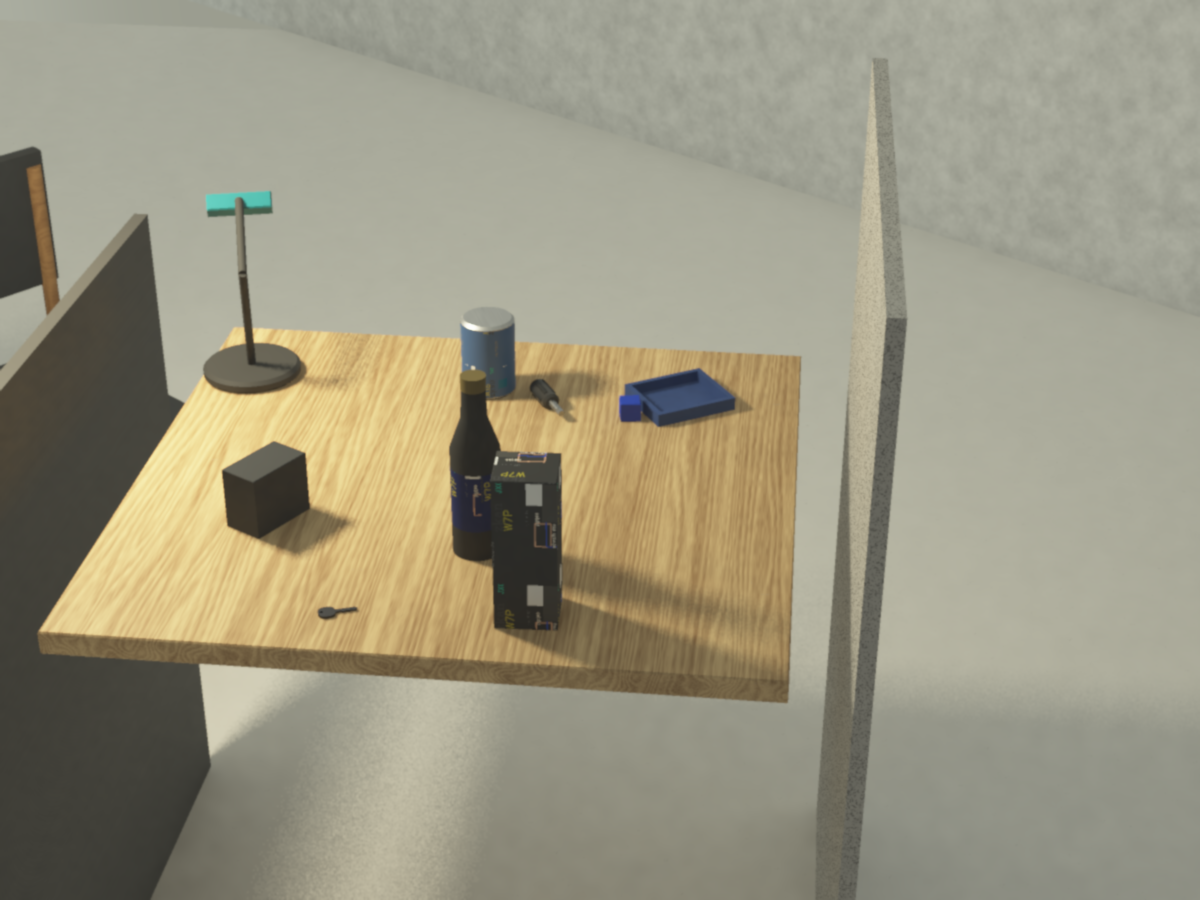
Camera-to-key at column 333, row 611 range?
2.19 meters

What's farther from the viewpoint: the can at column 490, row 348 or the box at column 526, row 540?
the can

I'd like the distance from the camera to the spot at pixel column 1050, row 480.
4.15 meters

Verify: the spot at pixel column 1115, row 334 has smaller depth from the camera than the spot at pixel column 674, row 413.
nope

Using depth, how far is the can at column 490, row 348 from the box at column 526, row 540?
0.56 meters

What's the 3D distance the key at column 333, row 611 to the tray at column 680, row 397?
0.67 meters

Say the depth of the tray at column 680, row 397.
2.66 meters

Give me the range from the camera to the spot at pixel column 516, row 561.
2.12 meters

